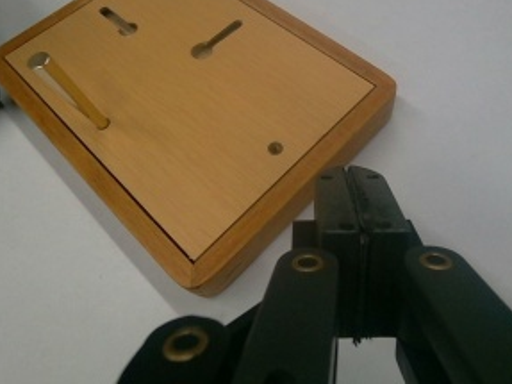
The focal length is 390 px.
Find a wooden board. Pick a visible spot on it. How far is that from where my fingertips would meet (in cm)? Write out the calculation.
Where the fingertips would meet: pixel (344, 192), depth ≈ 11.2 cm
Wooden board: pixel (234, 118), depth ≈ 16.7 cm
Forward = object depth - fingertip depth = 16.7 - 11.2 = 5.5 cm
Right of the fingertips ≈ -4.3 cm
Down from the fingertips ≈ -2.8 cm
Straight-line distance = √(forward² + right² + down²) = √(5.5² + (-4.3)² + (-2.8)²) = 7.5 cm
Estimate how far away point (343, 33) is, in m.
0.213
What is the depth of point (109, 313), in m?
0.154
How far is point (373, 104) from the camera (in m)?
0.165
